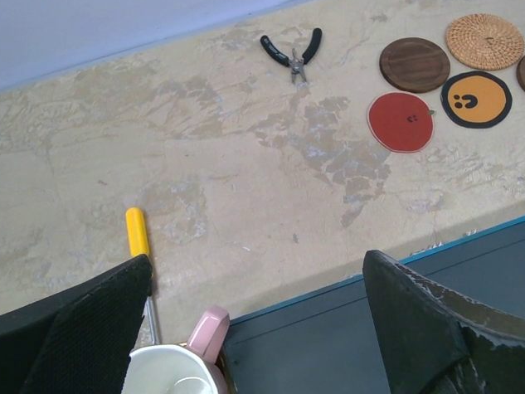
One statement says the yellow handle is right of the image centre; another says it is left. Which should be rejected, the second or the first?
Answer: the first
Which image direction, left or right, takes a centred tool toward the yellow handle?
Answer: left
